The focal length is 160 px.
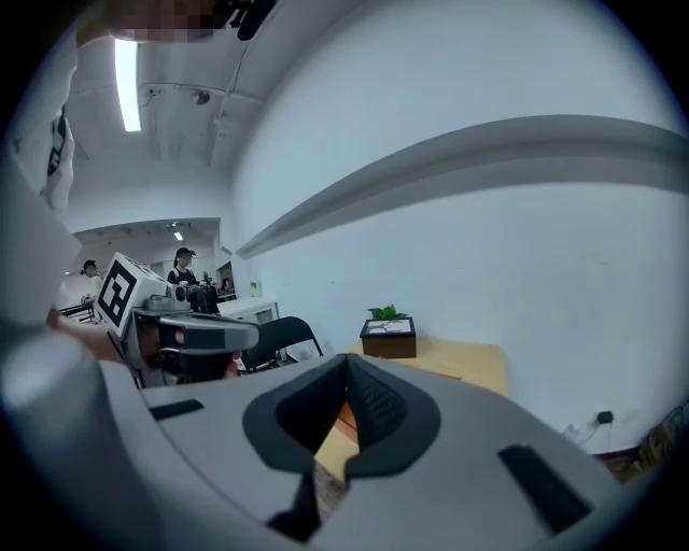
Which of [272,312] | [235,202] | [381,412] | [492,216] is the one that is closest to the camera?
[381,412]

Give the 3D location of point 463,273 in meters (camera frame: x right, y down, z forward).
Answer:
(0.448, -0.005, 0.550)

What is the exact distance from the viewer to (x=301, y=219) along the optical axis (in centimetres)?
122.0

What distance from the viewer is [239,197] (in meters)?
2.102

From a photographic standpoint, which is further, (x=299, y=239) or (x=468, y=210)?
(x=299, y=239)

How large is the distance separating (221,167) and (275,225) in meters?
2.803

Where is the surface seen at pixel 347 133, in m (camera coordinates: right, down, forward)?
(-0.001, -0.674, 0.632)

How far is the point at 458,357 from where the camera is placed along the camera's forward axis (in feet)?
1.607

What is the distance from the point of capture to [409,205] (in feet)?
2.153

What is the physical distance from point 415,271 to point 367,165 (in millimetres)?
496

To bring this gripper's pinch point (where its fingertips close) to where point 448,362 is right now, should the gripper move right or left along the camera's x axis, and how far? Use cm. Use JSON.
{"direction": "right", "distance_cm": 36.7}

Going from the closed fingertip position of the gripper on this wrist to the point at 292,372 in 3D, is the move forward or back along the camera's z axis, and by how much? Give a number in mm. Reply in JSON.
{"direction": "back", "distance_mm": 34}

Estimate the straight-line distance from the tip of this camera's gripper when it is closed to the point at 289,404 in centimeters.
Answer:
5.6

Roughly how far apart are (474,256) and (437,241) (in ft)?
0.506

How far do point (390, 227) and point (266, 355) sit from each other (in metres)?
1.027

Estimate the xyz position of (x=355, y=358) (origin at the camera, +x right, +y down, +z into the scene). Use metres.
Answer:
(0.005, 0.053, 0.096)

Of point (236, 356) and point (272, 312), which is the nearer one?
point (236, 356)

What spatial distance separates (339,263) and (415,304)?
51.4 centimetres

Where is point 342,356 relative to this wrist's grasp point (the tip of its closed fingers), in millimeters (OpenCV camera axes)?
(4, 1, -6)

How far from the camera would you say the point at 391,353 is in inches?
22.76

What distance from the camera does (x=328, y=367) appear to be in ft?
0.283

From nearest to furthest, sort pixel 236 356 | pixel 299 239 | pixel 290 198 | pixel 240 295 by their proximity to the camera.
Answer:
pixel 236 356 → pixel 290 198 → pixel 299 239 → pixel 240 295

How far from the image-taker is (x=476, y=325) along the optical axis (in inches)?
20.90

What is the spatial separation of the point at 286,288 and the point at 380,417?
5.418ft

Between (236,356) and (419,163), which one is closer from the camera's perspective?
(236,356)

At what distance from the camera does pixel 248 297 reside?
221.3 centimetres

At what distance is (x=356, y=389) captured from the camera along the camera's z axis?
8.7 cm
